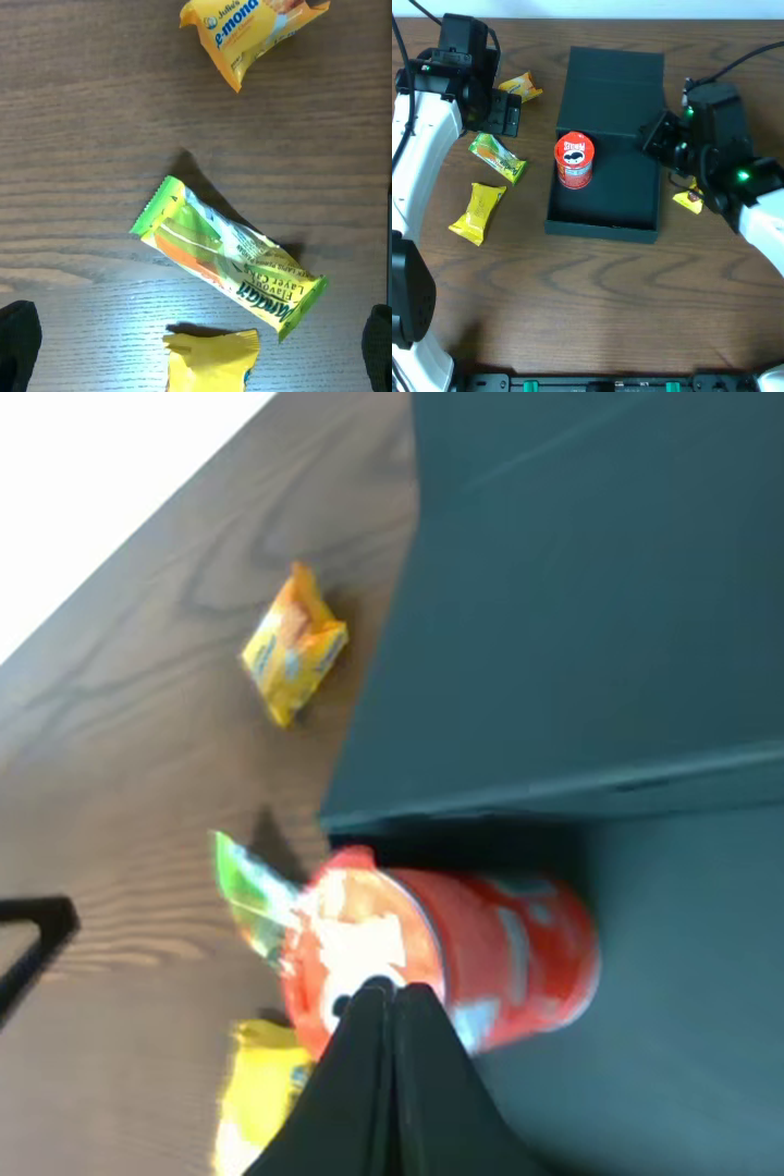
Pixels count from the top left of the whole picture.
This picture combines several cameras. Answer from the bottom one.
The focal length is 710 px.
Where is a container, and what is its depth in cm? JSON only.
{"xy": [717, 676], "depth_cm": 18.7}
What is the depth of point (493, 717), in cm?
23.9
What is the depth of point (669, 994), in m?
0.26
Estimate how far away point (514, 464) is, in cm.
32.2
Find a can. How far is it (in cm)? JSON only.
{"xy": [454, 946], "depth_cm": 21.3}
